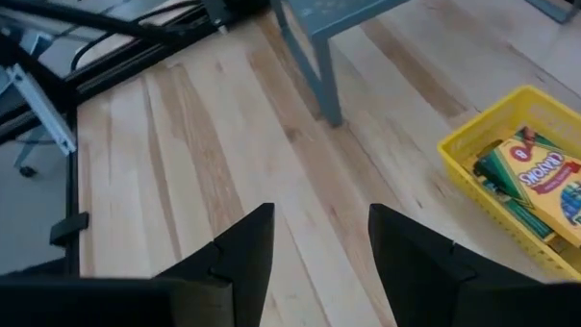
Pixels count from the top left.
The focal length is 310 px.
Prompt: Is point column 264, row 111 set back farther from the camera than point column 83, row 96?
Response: Nope.

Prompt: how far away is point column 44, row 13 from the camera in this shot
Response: Roughly 45.6 centimeters.

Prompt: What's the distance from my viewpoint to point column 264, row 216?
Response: Roughly 9.1 centimeters.

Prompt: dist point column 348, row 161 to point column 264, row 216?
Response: Roughly 29.8 centimeters.

